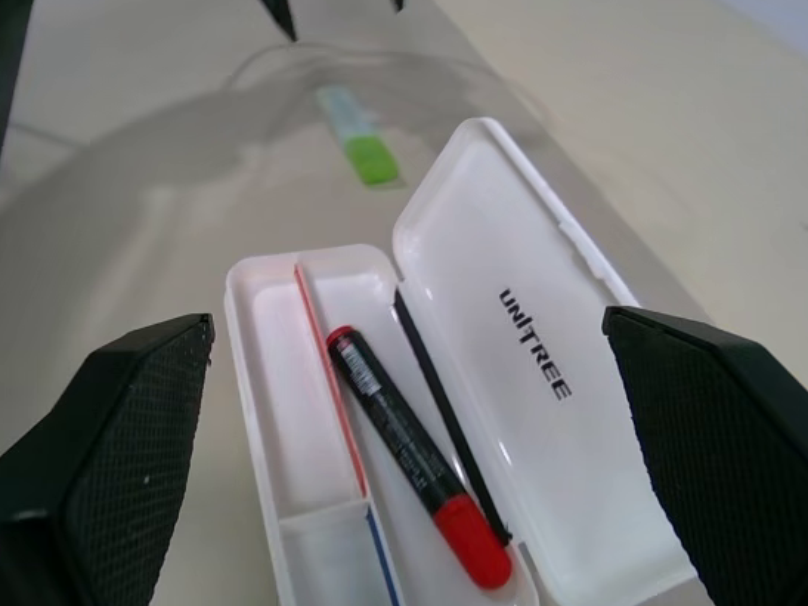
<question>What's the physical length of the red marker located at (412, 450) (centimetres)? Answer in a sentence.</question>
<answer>The physical length of the red marker located at (412, 450) comes to roughly 12.1 cm.</answer>
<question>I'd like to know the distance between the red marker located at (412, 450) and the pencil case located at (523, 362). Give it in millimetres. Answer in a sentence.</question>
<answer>Measured in 3D, the distance from the red marker located at (412, 450) to the pencil case located at (523, 362) is 56 mm.</answer>
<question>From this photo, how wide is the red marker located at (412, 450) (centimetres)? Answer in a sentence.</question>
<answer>A gripper closing on the red marker located at (412, 450) needs an opening of about 1.6 cm.</answer>
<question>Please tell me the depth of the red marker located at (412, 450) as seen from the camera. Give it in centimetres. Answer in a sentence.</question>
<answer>In this image, the depth of the red marker located at (412, 450) is roughly 23.2 cm.</answer>
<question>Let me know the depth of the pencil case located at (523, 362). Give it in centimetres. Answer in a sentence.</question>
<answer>The range from the camera to the pencil case located at (523, 362) is 22.6 cm.</answer>
